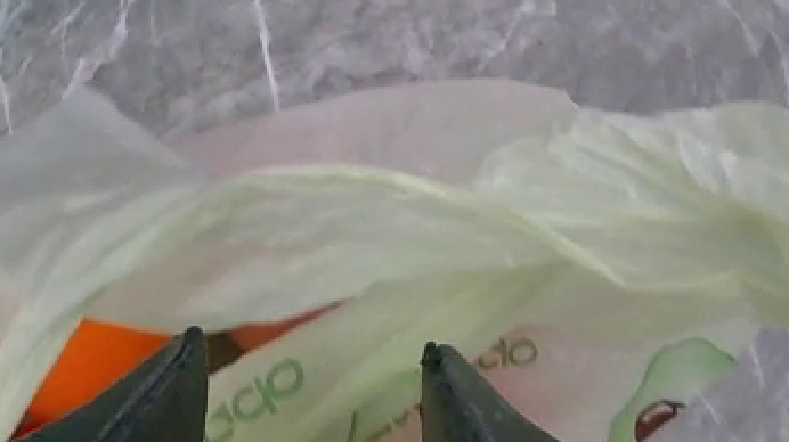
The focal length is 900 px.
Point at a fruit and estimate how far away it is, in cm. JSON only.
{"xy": [682, 367], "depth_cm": 29.5}
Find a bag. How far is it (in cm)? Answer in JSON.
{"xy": [603, 254], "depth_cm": 14.5}
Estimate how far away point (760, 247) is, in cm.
13.5
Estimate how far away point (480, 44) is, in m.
0.414
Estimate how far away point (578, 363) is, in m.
0.290
